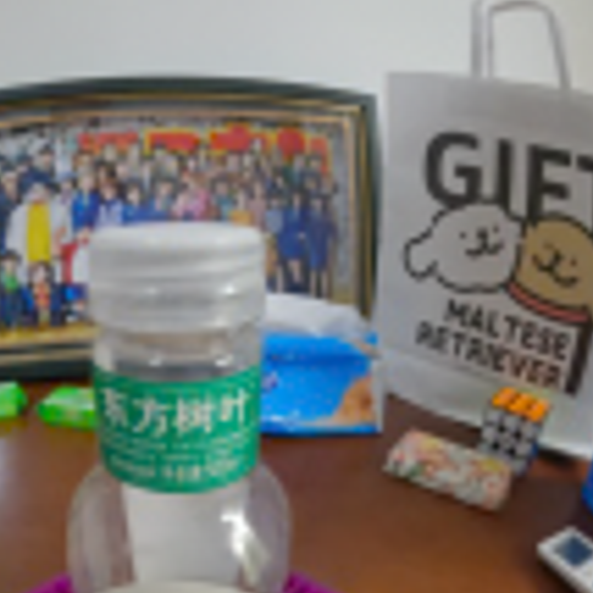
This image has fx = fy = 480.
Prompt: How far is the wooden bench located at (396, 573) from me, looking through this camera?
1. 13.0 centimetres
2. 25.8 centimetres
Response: 2

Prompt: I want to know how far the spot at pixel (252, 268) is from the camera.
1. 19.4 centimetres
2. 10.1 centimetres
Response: 2

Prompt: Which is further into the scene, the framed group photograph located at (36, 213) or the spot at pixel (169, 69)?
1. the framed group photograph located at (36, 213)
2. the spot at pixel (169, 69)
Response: 2

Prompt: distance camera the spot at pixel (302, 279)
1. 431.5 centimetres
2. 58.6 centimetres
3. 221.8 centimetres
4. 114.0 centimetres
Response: 2

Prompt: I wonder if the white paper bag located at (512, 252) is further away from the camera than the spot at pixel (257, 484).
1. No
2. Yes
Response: 2

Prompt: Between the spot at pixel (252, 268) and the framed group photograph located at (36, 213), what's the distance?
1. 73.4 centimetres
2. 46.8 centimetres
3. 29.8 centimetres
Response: 2

